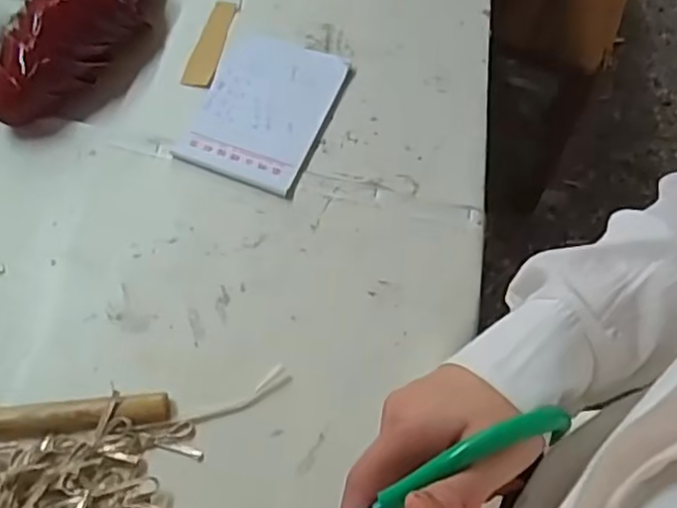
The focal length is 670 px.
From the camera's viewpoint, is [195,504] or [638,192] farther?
[638,192]

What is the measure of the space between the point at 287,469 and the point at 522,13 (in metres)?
1.089

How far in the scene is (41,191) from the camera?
731 mm

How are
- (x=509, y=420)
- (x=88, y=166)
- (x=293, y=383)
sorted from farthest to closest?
(x=88, y=166) > (x=293, y=383) > (x=509, y=420)

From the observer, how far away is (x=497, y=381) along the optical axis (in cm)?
31.4

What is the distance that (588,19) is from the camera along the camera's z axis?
1.380 metres

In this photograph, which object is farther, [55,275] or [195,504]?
[55,275]

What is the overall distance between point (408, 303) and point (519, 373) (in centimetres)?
38.3

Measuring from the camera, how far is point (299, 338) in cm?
67.4

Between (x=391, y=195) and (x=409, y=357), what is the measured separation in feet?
0.637

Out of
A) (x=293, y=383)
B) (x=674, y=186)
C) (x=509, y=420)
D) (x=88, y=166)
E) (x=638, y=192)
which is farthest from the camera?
(x=638, y=192)

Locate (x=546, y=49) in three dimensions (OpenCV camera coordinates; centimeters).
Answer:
(42.2, -41.7, 137.4)

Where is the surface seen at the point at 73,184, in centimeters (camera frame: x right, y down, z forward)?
(-29.7, -7.9, 73.8)

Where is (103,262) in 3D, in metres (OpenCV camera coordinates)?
(-0.250, 0.009, 0.702)

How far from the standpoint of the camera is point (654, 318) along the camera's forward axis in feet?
1.126

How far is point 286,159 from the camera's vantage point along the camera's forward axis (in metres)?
0.768

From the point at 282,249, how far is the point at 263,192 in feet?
0.248

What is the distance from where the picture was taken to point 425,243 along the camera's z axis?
73.9 centimetres

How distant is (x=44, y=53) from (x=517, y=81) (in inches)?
53.17

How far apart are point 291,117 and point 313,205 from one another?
134 mm

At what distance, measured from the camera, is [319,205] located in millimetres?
748

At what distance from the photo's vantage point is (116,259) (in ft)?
2.304

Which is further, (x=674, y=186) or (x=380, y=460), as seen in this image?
(x=674, y=186)
